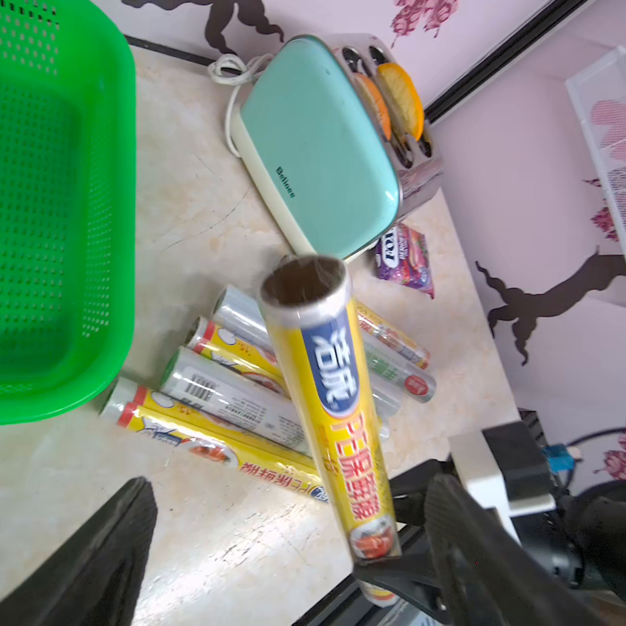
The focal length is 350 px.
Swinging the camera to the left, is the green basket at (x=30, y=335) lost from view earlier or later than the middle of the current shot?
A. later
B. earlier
A

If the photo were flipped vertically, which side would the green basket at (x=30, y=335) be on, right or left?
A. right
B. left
B

